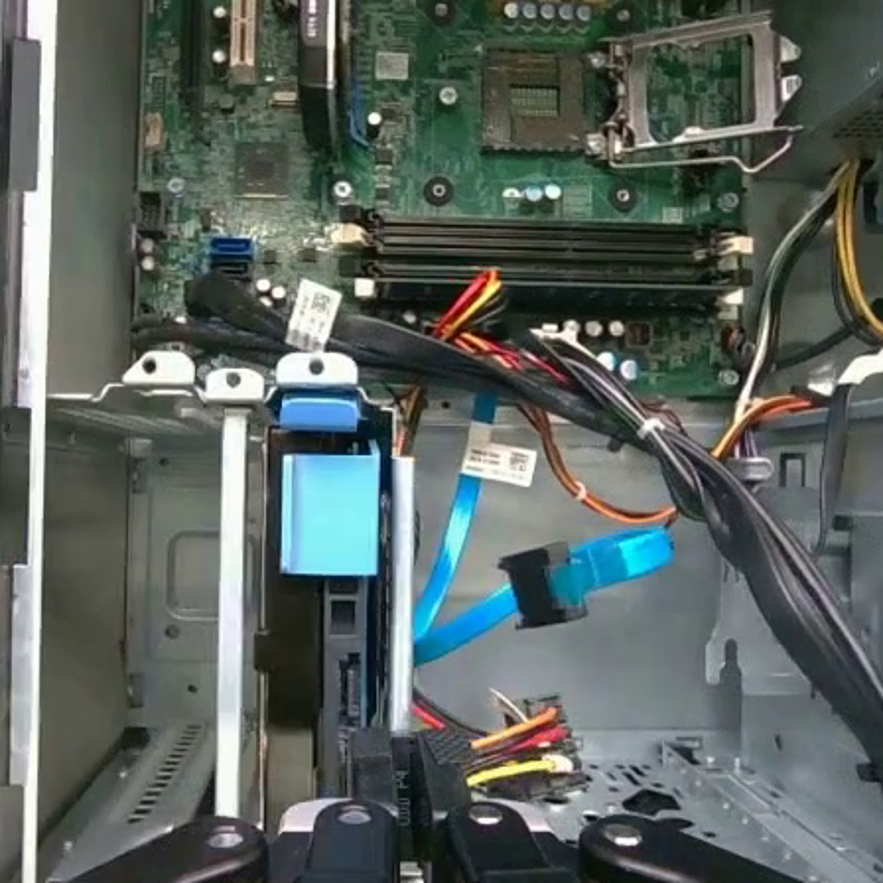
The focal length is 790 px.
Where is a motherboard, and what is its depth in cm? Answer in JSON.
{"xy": [381, 140], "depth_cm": 31.3}
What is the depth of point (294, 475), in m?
0.169
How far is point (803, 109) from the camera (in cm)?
28.9
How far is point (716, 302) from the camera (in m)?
0.301
